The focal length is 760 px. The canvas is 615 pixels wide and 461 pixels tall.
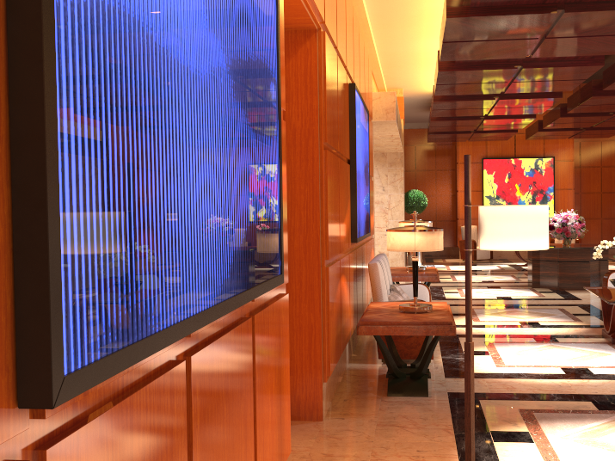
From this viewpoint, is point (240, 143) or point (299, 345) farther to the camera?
point (299, 345)

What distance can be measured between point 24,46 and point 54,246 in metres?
0.30

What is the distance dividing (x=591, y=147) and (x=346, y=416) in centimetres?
2024

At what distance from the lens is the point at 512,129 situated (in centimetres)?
1779

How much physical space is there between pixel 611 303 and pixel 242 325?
571cm

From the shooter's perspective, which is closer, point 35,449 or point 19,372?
point 19,372

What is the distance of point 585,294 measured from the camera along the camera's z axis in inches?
487

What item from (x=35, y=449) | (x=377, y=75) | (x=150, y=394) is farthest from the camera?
(x=377, y=75)

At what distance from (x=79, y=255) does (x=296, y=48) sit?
4.07 metres

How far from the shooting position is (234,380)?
8.21 feet

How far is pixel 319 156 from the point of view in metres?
5.14

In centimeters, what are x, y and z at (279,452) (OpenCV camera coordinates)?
(-12, 96, 330)

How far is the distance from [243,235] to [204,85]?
0.59m

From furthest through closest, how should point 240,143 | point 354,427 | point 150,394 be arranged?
point 354,427
point 240,143
point 150,394

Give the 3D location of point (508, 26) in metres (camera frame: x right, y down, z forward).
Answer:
(2.05, -2.08, 7.75)

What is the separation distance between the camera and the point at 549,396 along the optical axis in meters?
5.71

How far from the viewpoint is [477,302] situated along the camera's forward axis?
11.6 metres

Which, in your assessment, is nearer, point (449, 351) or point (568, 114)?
point (449, 351)

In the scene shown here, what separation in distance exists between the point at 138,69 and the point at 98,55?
0.20m

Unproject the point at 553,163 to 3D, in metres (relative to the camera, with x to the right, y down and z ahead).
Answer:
(6.90, -1.87, 21.24)

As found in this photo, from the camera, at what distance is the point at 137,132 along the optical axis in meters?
1.52

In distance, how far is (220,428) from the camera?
7.62 ft

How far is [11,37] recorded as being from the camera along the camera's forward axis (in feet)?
3.73
